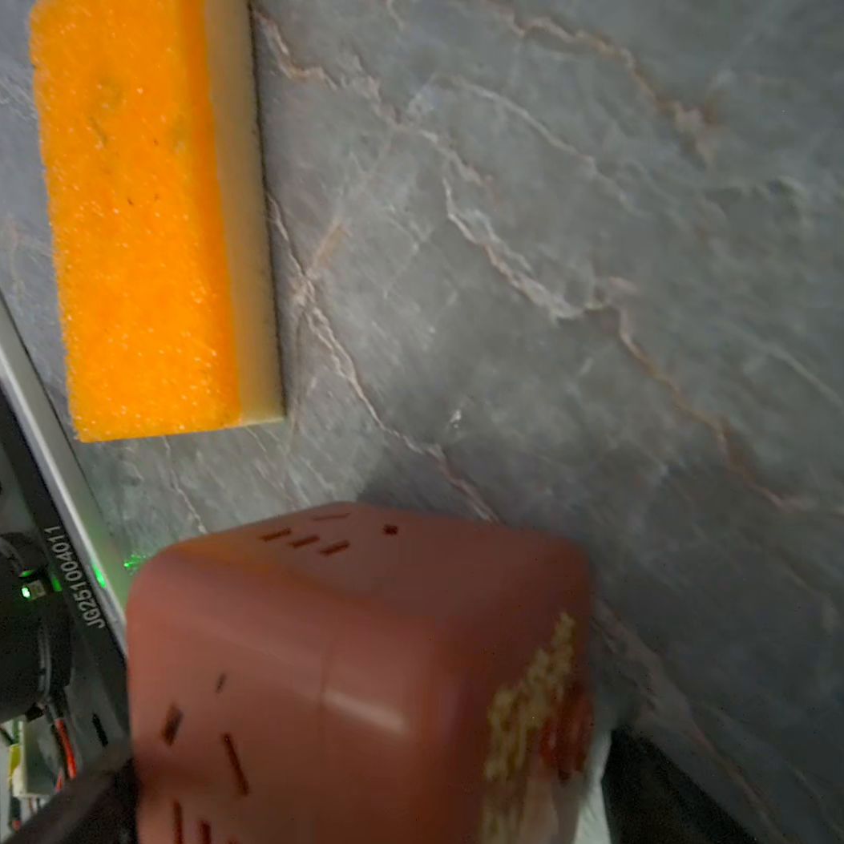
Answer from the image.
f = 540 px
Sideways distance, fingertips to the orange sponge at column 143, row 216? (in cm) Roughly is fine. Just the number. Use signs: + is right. -5
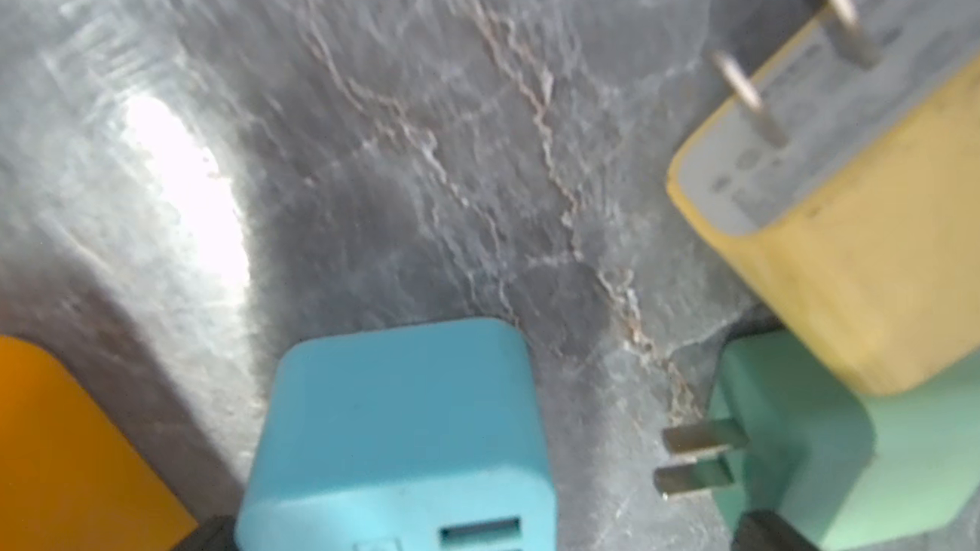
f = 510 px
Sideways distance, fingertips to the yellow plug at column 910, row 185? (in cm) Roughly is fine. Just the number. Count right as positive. 5
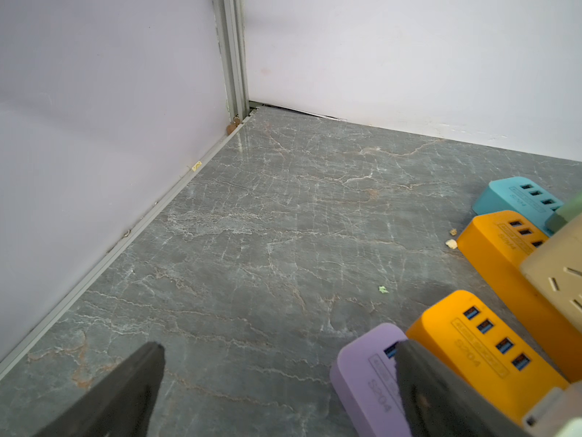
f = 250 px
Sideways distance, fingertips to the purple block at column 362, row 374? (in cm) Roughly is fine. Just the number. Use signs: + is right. 5
